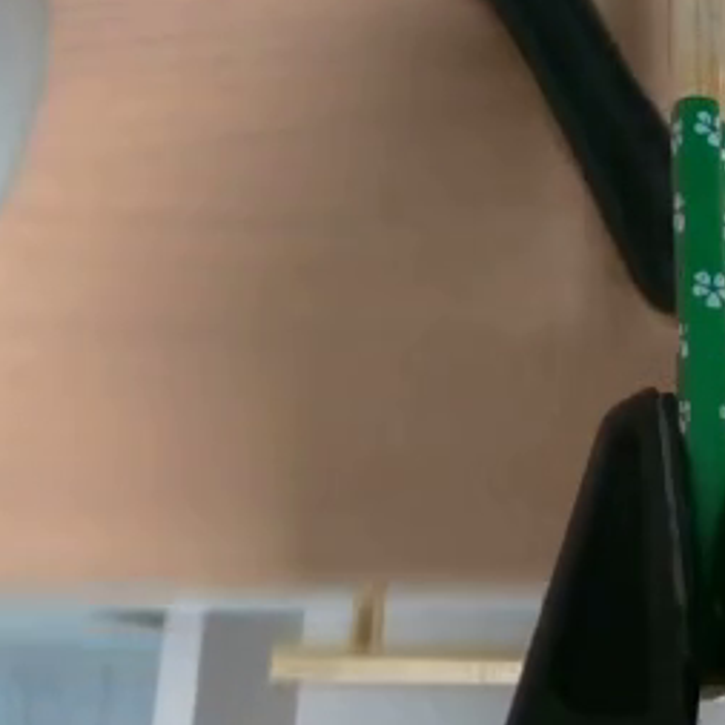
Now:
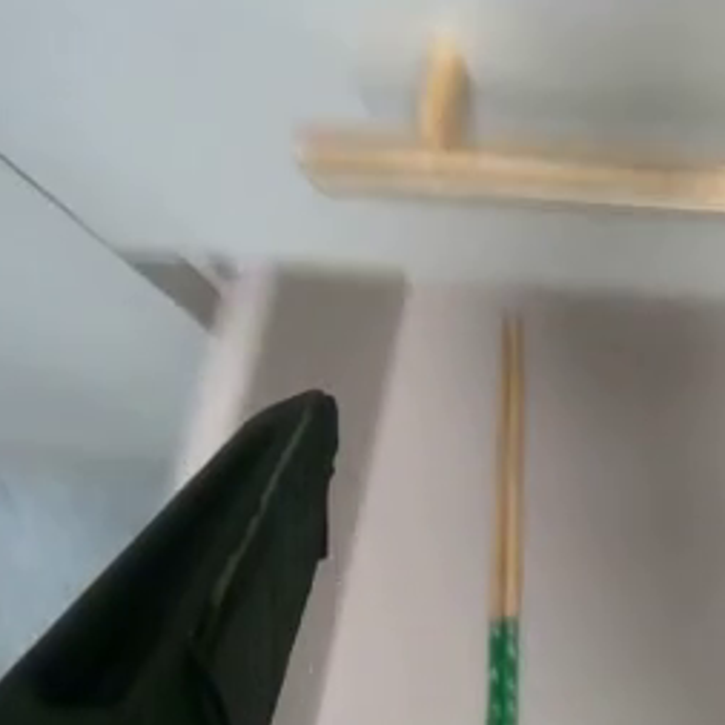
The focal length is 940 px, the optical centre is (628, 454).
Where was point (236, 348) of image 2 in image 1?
[200, 676]
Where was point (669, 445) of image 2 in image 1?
hidden
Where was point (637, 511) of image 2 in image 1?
hidden
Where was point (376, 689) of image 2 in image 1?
out of view
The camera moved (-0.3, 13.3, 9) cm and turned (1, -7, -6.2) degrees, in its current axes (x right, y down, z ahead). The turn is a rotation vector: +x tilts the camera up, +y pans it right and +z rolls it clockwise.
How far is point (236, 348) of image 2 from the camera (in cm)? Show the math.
In image 1: (200, 676)
Lens distortion: small
Without the rotation = (200, 676) rotated by (-1, 7, 6.2) degrees = (310, 643)
Disparity in y = 643 - 348 = 295 px
Pixels from centre = 643 - 454 = 189 px
Depth = (focal length · move down - pixels from centre · move ahead) / disparity = (940 · 13.3 - 189 · 9) / 295 = (12502 - 1701) / 295 = 10801 / 295 = 36.6 cm
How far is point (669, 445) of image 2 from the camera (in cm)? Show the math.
In image 1: hidden, so can't triangulate
Estimated depth ≈ 49.3 cm
